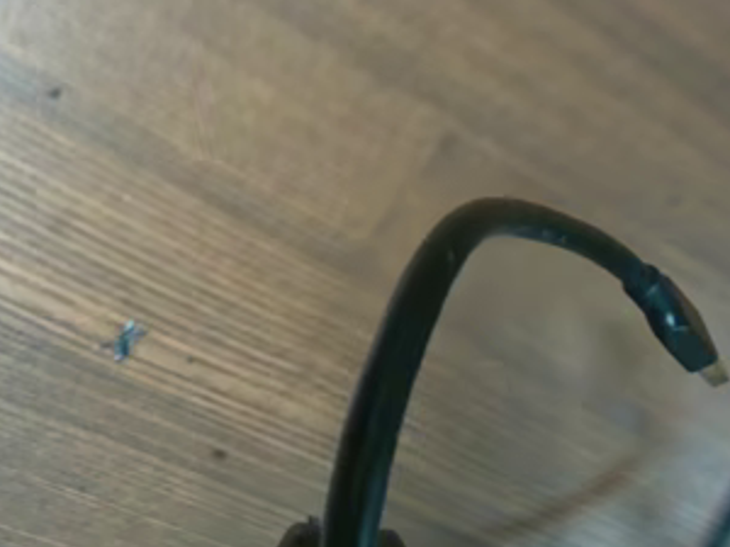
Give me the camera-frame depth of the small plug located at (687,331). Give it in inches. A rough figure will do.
Roughly 10 inches.

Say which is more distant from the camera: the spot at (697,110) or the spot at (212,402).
The spot at (697,110).

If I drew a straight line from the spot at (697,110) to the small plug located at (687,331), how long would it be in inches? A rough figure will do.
Roughly 3 inches.

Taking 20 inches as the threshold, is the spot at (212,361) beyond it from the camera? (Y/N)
N.

